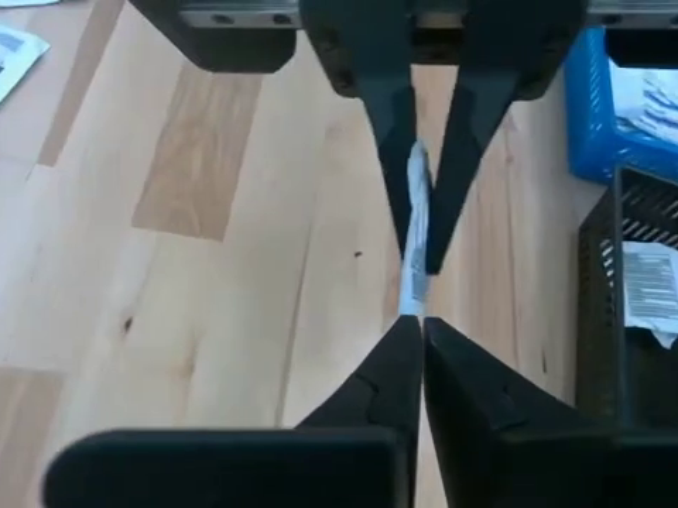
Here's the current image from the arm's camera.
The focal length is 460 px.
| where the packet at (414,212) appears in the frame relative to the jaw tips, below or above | above |
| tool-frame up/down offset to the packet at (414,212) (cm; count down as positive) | -2 |
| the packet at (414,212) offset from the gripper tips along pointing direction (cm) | 3 |
